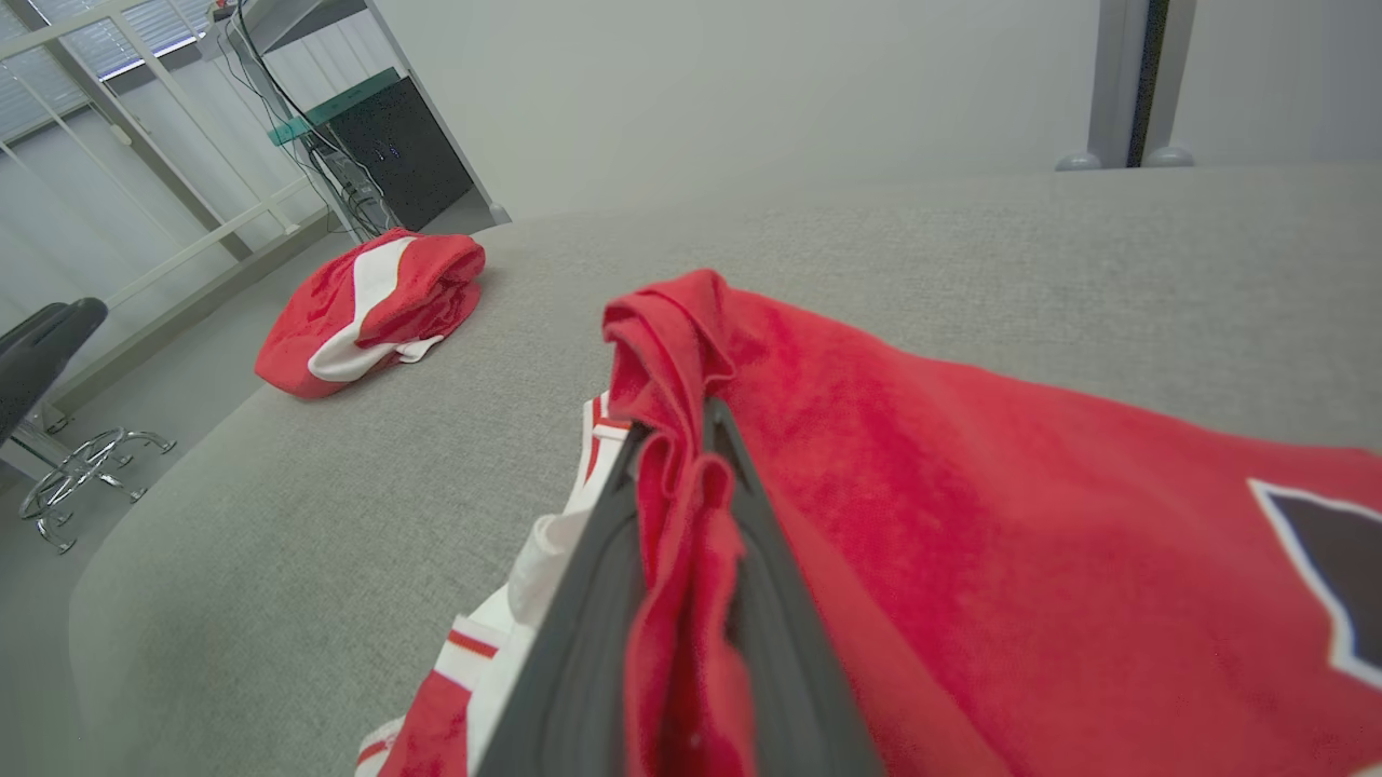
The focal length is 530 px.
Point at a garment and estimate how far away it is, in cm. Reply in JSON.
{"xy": [391, 295], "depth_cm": 34.4}
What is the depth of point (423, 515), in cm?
23.5
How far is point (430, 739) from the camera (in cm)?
15.0
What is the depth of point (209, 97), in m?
2.224
